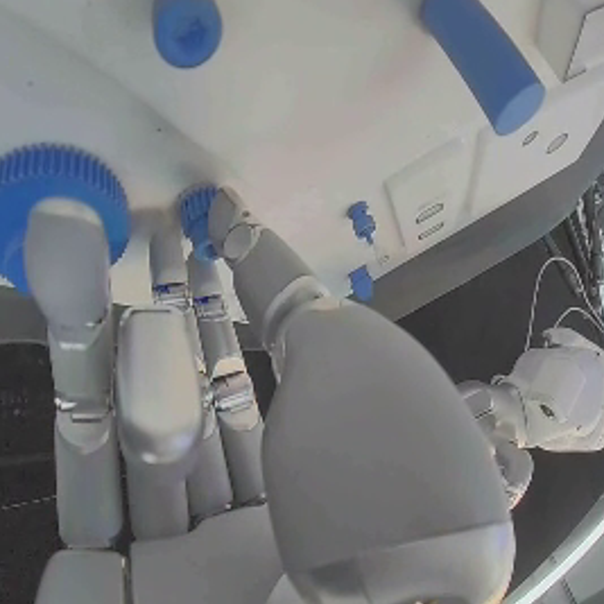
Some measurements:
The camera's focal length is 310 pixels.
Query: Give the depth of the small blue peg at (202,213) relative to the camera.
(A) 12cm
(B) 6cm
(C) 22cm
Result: A
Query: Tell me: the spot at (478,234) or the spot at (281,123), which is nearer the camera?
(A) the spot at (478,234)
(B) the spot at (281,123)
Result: B
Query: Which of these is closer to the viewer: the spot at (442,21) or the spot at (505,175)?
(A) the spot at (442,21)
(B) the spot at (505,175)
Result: A
